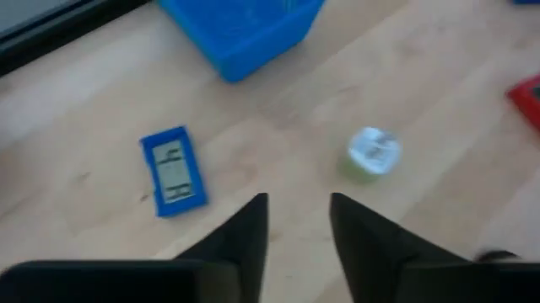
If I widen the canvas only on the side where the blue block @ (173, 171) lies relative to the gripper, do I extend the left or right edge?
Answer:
left
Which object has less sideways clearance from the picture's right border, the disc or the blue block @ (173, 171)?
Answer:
the disc
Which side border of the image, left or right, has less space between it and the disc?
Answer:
right
